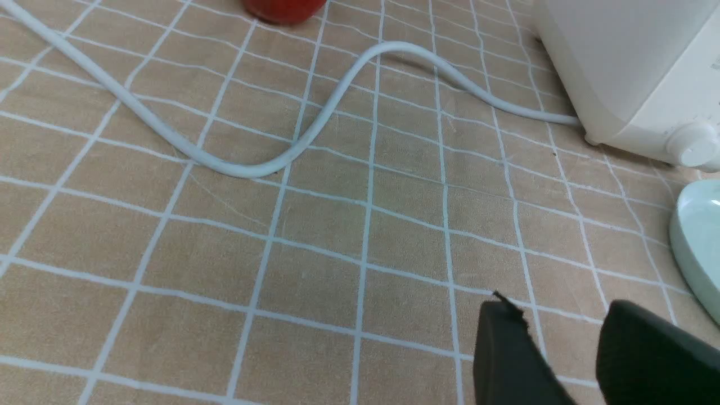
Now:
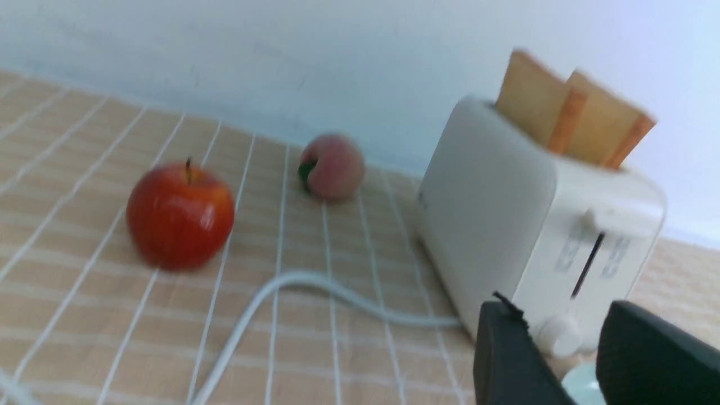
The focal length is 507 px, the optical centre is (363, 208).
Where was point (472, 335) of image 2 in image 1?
[588, 135]
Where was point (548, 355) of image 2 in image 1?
[671, 166]
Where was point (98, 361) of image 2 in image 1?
[205, 88]
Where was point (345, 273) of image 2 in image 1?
[452, 54]
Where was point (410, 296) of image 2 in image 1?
[520, 88]
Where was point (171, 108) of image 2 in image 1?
out of view
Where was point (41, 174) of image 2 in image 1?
out of view
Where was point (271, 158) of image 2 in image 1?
out of view
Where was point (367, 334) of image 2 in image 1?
[472, 115]
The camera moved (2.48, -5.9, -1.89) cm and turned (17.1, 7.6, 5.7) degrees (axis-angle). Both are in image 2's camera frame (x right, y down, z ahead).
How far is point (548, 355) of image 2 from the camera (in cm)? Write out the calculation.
In image 1: (671, 166)
Lens distortion: small
With the camera's turn undone = (671, 166) rotated by (-17.1, -7.6, -5.7) degrees = (590, 291)
Shift in y = 291 - 355 = -64 px
Pixels from centre = 291 - 208 = 83 px
Depth = (focal length * move down - pixels from centre * move ahead) / shift = (507 * (-5.9) - 83 * (-1.89)) / (-64) = (-2991.3 - (-156.87)) / (-64) = -2834.43 / (-64) = 44.3 cm
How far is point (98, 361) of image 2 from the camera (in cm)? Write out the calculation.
In image 1: (205, 88)
Lens distortion: small
With the camera's turn undone = (205, 88) rotated by (-17.1, -7.6, -5.7) degrees = (127, 259)
Shift in y = 259 - 361 = -102 px
Pixels from centre = 259 - 208 = 51 px
Depth = (focal length * move down - pixels from centre * move ahead) / shift = (507 * (-5.9) - 51 * (-1.89)) / (-102) = (-2991.3 - (-96.39)) / (-102) = -2894.91 / (-102) = 28.4 cm
